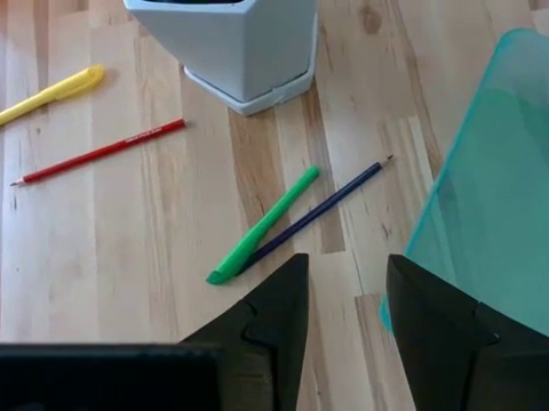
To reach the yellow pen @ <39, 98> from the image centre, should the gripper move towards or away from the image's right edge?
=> away from
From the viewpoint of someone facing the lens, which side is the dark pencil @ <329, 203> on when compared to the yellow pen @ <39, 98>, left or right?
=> left
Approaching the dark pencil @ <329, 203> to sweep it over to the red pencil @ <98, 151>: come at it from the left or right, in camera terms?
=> right
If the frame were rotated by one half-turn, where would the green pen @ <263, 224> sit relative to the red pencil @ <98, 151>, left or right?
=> left
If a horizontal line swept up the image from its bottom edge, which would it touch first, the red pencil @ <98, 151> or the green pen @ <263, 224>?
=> the green pen
